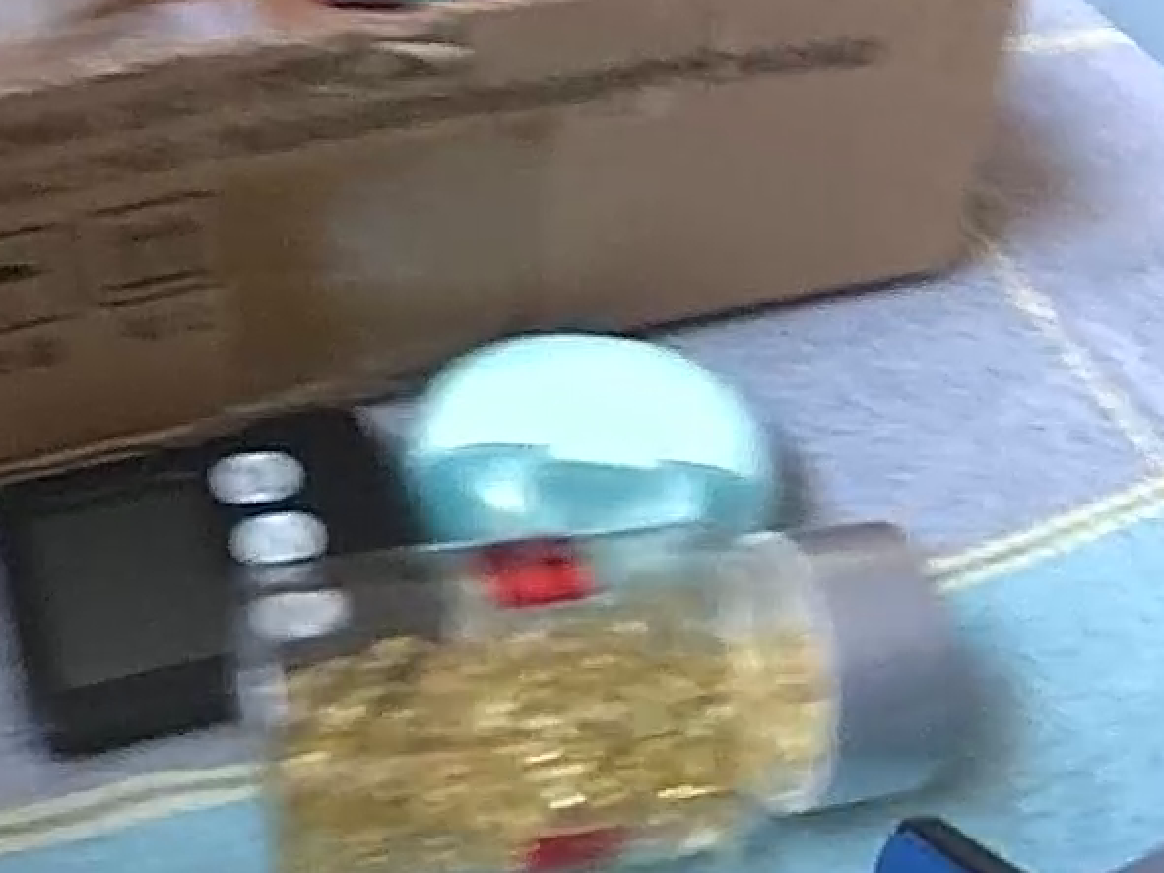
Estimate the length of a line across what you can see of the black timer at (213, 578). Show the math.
True span ≈ 6.6 cm
Endpoints: (13, 630), (414, 528)
Span in pixels = √((414 − 13)² + (630 − 528)²) = 414 px
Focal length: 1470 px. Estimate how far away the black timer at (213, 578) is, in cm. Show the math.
Distance = focal length × true span / span in pixels = 1470 × 6.6 / 414 = 23.4 cm
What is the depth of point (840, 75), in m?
0.246
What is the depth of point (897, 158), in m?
0.265
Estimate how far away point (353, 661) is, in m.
0.181
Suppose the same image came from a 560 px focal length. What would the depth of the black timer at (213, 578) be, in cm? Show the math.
Distance = focal length × true span / span in pixels = 560 × 6.6 / 414 = 8.9 cm
